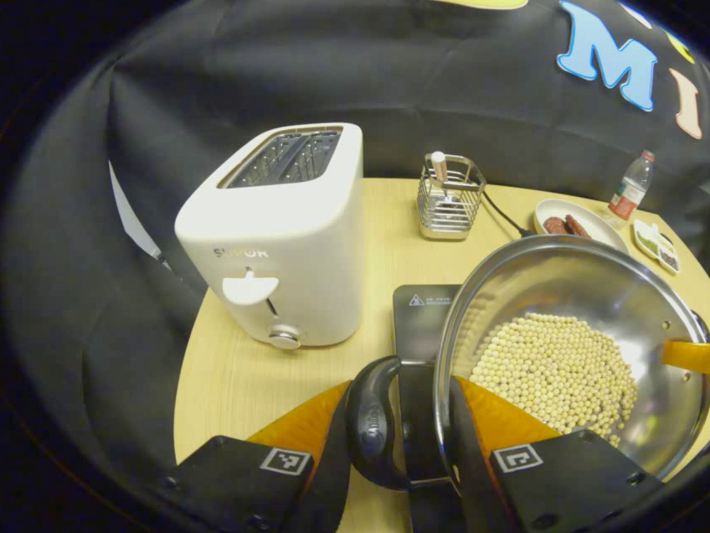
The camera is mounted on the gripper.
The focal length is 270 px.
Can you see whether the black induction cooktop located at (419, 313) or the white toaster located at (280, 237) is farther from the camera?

The black induction cooktop

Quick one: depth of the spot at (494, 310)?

Approximately 7.7 inches

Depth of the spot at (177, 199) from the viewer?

Approximately 20.2 inches

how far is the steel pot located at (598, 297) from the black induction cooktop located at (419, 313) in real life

Approximately 7.4 inches

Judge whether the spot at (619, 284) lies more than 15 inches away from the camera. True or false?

False

